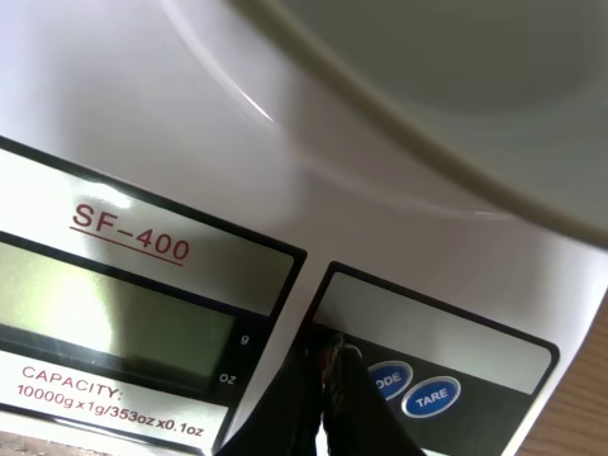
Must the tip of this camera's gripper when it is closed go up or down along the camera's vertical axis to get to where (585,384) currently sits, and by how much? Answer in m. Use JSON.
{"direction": "down", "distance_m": 0.019}

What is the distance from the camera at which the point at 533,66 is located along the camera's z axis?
0.09 m

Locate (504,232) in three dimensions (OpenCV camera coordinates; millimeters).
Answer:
(47, 1, 93)

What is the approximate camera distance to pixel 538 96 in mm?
95

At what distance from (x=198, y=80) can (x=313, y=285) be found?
4.7 centimetres

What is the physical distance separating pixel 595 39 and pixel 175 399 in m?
0.13

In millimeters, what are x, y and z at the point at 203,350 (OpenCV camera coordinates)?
(-22, 27, 91)

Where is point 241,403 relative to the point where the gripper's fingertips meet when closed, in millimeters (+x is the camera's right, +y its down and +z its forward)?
(-19, 7, 1)

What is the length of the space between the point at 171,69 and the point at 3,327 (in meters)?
0.06

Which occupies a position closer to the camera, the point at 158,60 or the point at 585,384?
the point at 158,60

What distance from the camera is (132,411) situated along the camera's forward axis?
0.09 metres

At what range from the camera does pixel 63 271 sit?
3.26 inches

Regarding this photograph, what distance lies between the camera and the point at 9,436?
0.341 ft

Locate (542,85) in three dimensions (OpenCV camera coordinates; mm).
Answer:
(57, -34, 95)

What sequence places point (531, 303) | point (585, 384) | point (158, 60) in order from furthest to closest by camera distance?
point (585, 384), point (531, 303), point (158, 60)

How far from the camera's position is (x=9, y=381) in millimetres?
87

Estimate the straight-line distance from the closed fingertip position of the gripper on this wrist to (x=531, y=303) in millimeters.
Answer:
54

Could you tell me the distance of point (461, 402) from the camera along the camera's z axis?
0.338 ft

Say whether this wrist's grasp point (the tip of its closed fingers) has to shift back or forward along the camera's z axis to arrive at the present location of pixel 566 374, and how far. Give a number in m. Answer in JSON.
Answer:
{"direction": "forward", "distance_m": 0.035}

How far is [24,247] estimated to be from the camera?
0.265ft

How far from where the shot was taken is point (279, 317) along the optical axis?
0.299ft

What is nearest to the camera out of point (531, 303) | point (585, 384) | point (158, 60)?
point (158, 60)

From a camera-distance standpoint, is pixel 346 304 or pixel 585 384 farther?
pixel 585 384

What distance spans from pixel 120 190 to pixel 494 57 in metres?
0.09

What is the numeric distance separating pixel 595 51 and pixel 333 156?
0.234 ft

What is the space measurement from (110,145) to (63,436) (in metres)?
0.07
